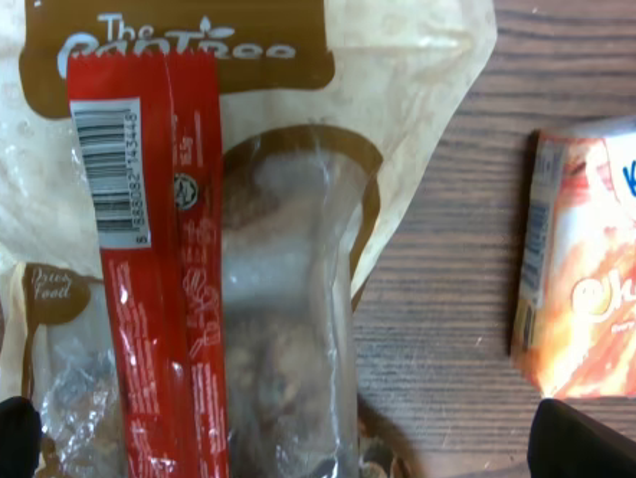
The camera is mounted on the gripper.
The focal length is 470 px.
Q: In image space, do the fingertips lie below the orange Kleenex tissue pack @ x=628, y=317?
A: Yes
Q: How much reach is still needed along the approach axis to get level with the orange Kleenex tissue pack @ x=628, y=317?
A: 3.3 centimetres
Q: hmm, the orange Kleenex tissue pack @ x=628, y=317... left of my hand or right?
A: Right
